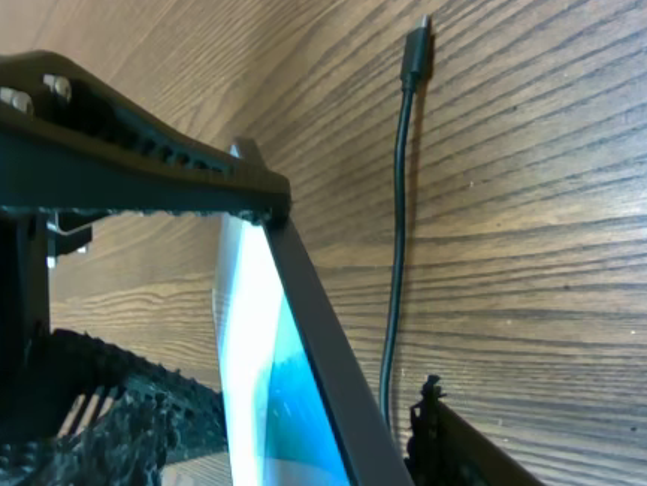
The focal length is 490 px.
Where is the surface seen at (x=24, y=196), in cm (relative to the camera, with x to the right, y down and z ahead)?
(-5.8, -0.9, 9.0)

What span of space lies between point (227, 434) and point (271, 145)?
0.617ft

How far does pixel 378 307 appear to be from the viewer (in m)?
0.239

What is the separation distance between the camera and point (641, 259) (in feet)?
0.530

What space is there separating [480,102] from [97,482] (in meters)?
0.186

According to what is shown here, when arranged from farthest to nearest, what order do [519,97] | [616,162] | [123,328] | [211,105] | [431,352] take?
[123,328]
[211,105]
[431,352]
[519,97]
[616,162]

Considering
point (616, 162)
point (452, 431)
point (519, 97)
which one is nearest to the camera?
point (452, 431)

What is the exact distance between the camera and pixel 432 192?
215 millimetres

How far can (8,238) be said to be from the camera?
13.8 centimetres

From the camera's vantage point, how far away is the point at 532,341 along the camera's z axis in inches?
7.37

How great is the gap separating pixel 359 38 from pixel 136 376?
185mm

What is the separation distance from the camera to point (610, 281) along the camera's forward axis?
0.168 metres

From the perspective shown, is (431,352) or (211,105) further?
(211,105)

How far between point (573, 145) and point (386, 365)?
12.2 cm

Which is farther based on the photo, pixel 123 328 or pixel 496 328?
pixel 123 328

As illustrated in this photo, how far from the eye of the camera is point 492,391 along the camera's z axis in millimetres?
199

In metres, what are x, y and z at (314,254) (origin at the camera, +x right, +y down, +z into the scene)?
(-0.005, 0.007, 0.269)

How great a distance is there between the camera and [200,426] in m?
0.148

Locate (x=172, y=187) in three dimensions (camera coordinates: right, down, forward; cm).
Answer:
(-3.3, -1.2, 10.2)

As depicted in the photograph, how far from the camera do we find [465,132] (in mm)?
203

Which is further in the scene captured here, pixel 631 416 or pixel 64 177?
pixel 631 416

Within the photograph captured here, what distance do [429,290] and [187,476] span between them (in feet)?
0.955

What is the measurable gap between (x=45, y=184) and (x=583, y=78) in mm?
170
